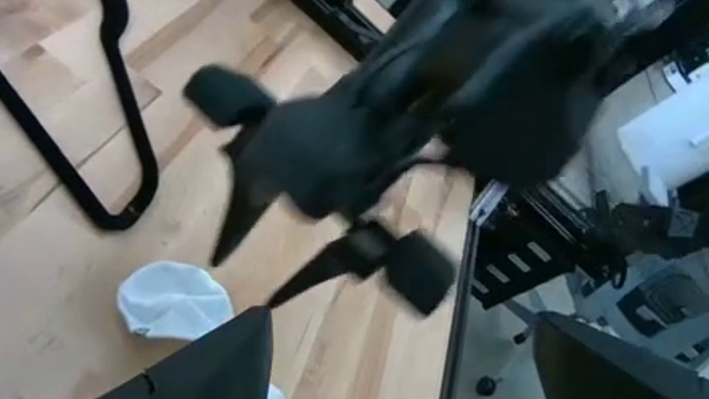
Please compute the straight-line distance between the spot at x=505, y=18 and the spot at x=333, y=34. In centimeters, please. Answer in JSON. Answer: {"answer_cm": 68.9}
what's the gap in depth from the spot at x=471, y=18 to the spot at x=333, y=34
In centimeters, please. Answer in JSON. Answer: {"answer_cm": 63.6}
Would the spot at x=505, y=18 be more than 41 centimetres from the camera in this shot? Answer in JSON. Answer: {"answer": false}
